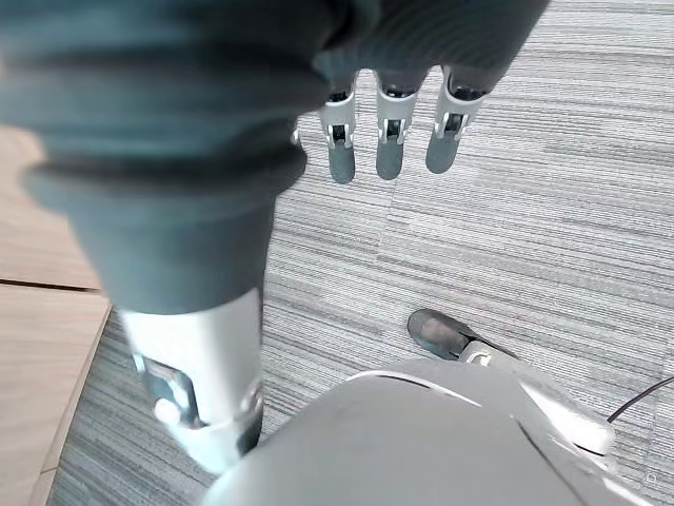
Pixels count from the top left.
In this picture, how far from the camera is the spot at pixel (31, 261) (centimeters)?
around 55.7 cm
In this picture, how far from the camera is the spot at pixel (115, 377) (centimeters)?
around 70.3 cm
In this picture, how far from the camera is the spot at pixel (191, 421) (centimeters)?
around 7.1 cm
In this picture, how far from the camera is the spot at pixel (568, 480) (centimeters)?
around 8.9 cm
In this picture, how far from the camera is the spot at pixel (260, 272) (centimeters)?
around 7.0 cm
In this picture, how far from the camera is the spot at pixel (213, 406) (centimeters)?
around 7.1 cm
